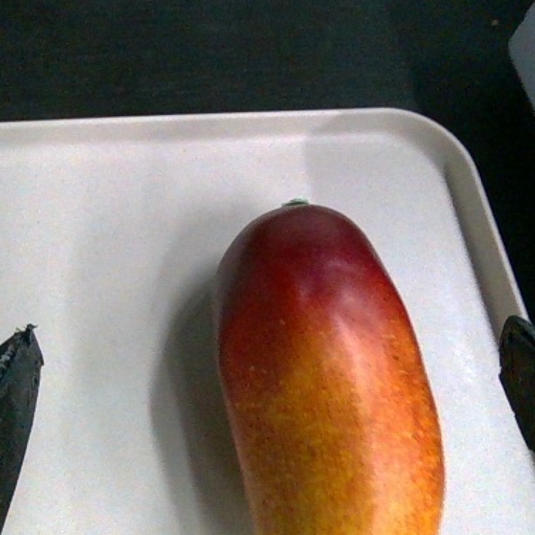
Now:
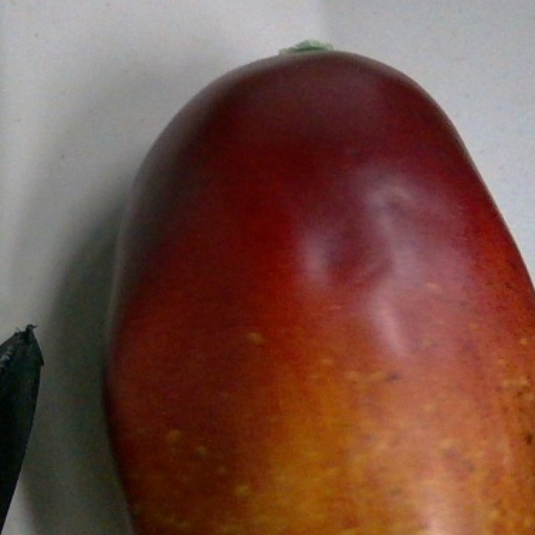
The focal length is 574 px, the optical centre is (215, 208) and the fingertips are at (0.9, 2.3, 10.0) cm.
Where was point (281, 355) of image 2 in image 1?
[292, 327]
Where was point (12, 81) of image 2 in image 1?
[139, 217]
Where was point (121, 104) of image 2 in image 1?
[198, 229]
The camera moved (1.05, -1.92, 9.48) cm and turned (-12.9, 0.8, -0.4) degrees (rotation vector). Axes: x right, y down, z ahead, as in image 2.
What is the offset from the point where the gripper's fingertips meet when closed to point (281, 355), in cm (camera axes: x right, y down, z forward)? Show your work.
Match in image 1: (292, 327)
Lens distortion: small
With the camera's turn undone = (292, 327) rotated by (12.9, -0.8, 0.4) degrees = (282, 197)
Shift in y = 197 - 355 = -158 px
Pixels from centre = 197 - 208 = -11 px
Depth = (focal length · move down - pixels from centre · move ahead) / shift = (574 · (-1.92) - (-11) · 9.48) / (-158) = (-1102.08 - (-104.28)) / (-158) = -997.8 / (-158) = 6.3 cm
Right of the camera = (x - centre x) · depth / focal length = (281 - 215) · 6.3 / 574 = 0.7 cm
Down from the camera = (y - centre y) · depth / focal length = (355 - 208) · 6.3 / 574 = 1.6 cm
Offset = (right, down, depth) - fingertips = (0.7, 1.6, 6.3) - (0.9, 2.3, 10.0) = (-0.2, -0.7, -3.7) cm
If I closed now, would that point be between the fingertips? no
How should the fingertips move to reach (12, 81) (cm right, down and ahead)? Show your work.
Match in image 1: (139, 217)
Lens distortion: small
With the camera's turn undone = (139, 217) rotated by (12.9, -0.8, 0.4) degrees = (129, 85)
Shift in x = 129 - 12 = 117 px
Pixels from centre = 129 - 215 = -86 px
Depth = (focal length · move right - pixels from centre · move ahead) / shift = (574 · 1.05 - (-86) · 9.48) / 117 = (602.7 - (-815.28)) / 117 = 1417.98 / 117 = 12.1 cm
Right of the camera = (x - centre x) · depth / focal length = (12 - 215) · 12.1 / 574 = -4.3 cm
Down from the camera = (y - centre y) · depth / focal length = (81 - 208) · 12.1 / 574 = -2.7 cm
Offset = (right, down, depth) - fingertips = (-4.3, -2.7, 12.1) - (0.9, 2.3, 10.0) = (-5.2, -5.0, 2.1) cm
If I closed now, would that point be between the fingertips? no
